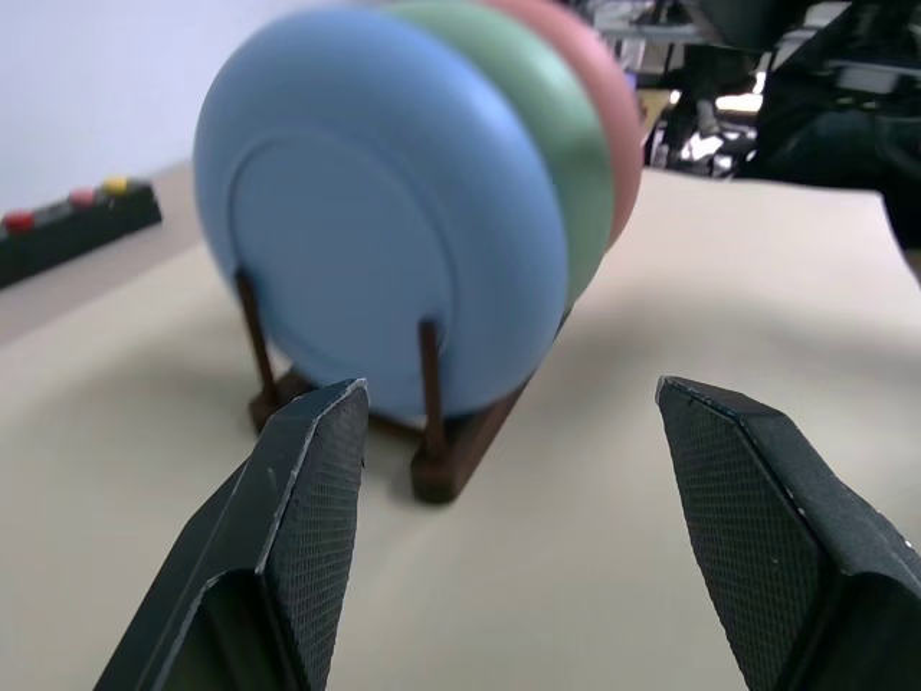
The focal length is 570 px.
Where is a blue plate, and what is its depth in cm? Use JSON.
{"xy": [382, 229], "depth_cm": 21.1}
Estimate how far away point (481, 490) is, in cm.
27.8
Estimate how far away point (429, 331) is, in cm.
22.2
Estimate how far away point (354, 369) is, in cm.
26.4
